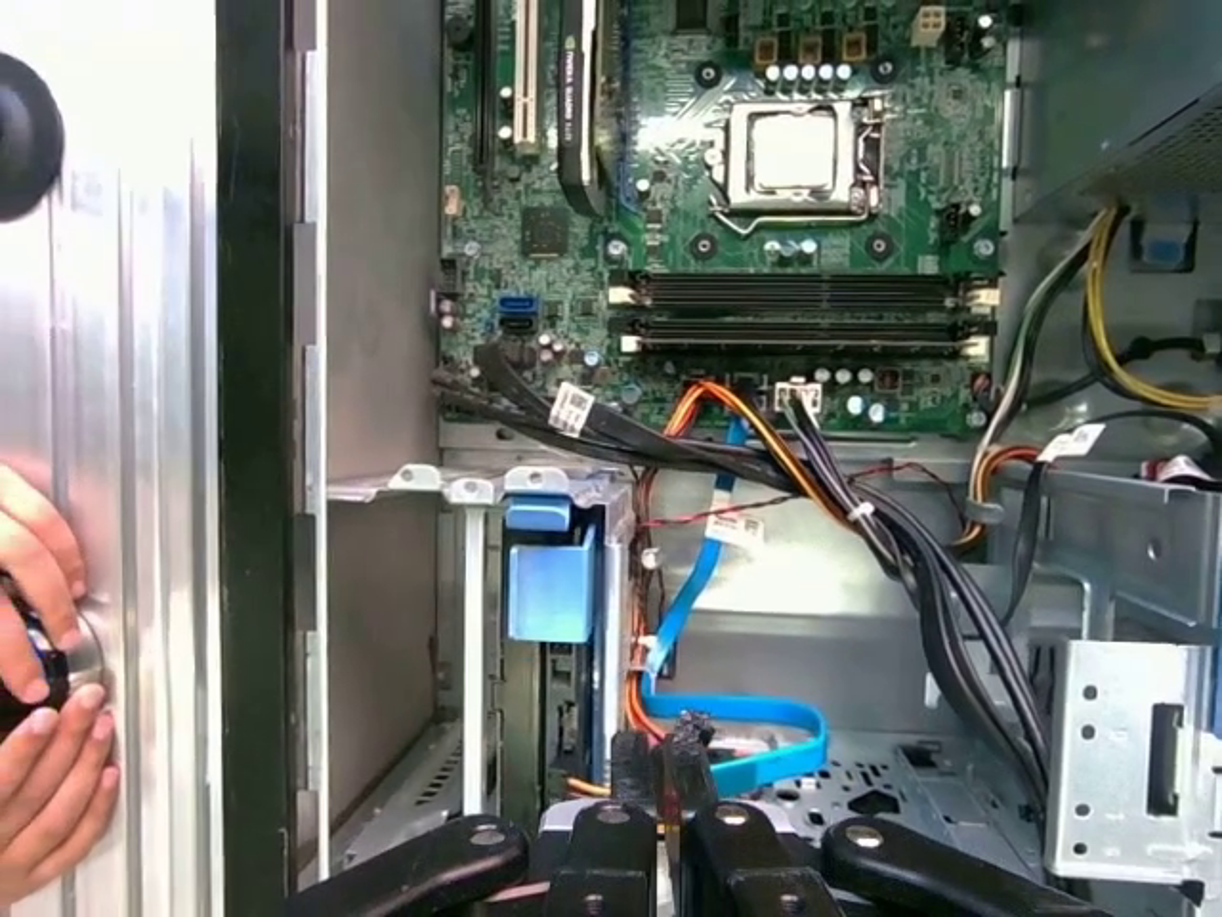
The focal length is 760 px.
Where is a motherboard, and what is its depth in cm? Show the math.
Location: (736, 191)
Edges: (444, 203), (999, 219)
Apparent size = sqrt((999 - 444)^2 + (219 - 203)^2) = 555 px
Real size ≈ 24.1 cm
Distance from the camera = focal length * real size / apparent size = 760 * 24.1 / 555 = 33.0 cm
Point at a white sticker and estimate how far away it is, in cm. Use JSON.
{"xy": [569, 409], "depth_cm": 27.3}
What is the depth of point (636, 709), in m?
0.268
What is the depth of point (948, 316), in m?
0.317
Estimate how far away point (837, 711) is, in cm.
35.5
